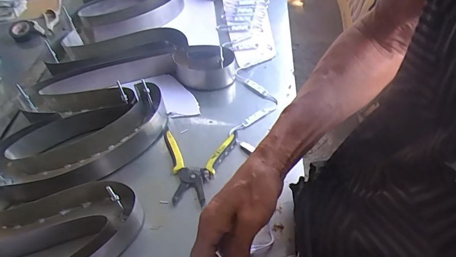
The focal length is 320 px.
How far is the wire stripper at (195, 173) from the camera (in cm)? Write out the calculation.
Edge pixels: (172, 134), (172, 205)
True span ~ 12.2 cm
Apparent span = 205 - 134 = 71 px
Depth = focal length * true span / apparent span = 320 * 12.2 / 71 = 55.0 cm
